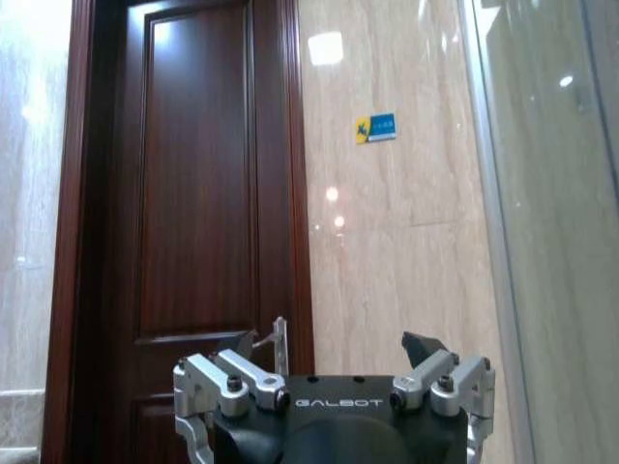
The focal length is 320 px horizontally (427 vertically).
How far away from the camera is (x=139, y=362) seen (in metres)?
1.005

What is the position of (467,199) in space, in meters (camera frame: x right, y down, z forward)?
(0.433, -0.076, 0.879)

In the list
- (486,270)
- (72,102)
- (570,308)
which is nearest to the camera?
(570,308)

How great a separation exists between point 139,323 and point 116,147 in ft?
1.613

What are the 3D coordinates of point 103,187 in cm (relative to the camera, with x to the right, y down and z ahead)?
(-73.0, -12.6, 108.4)

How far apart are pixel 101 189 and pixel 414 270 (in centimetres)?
105.1

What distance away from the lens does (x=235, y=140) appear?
3.571 feet

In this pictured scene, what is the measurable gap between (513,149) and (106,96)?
133.9 centimetres

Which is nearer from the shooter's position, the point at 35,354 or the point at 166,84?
the point at 35,354

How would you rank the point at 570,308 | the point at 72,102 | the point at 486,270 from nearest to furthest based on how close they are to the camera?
the point at 570,308, the point at 486,270, the point at 72,102

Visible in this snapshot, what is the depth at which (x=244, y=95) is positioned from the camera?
111.1 centimetres

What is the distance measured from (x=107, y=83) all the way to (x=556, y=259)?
1.441 meters

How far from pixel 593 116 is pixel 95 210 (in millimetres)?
1304

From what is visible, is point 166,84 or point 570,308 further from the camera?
point 166,84

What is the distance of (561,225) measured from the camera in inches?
26.18

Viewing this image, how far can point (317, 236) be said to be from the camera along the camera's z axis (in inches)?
35.81

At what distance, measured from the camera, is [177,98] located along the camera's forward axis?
1.141 metres

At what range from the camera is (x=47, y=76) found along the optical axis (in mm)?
1099

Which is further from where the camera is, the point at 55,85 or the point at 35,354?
the point at 55,85

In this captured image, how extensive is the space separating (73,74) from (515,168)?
140.5 centimetres

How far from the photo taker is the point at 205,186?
1.076m

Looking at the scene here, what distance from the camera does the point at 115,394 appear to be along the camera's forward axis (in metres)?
0.996

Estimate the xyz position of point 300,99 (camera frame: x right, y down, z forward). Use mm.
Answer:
(-40, -313, 959)
